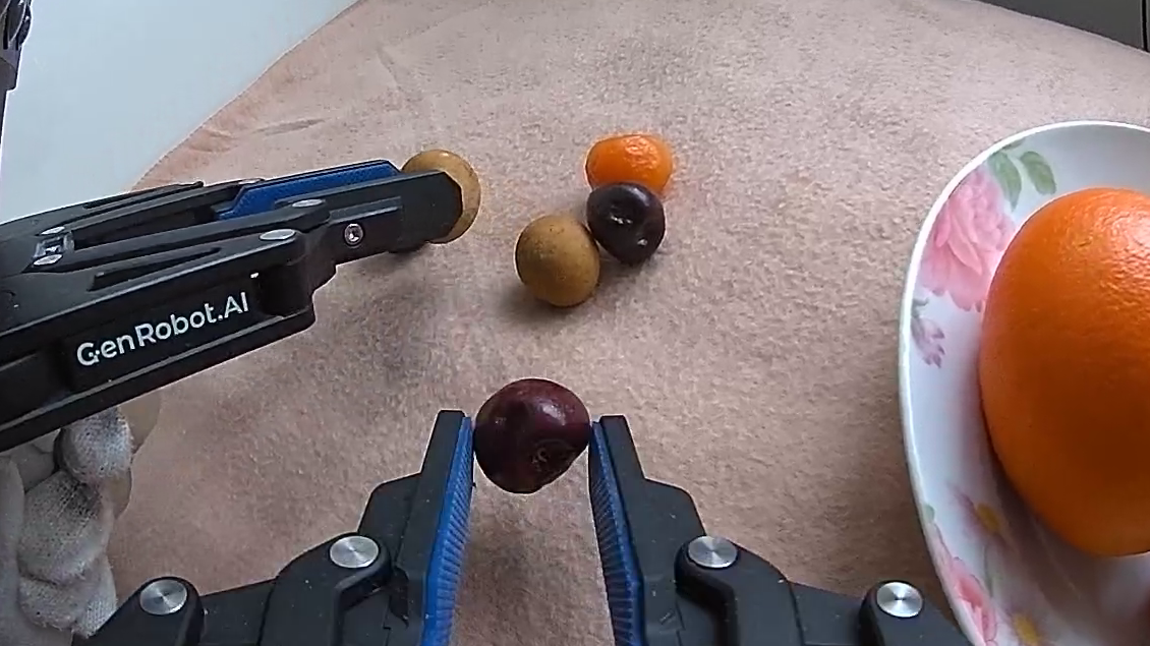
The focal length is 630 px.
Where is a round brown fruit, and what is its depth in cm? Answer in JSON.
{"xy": [556, 258], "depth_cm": 17.8}
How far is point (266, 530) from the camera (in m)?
0.161
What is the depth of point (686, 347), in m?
0.164
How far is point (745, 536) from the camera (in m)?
0.124
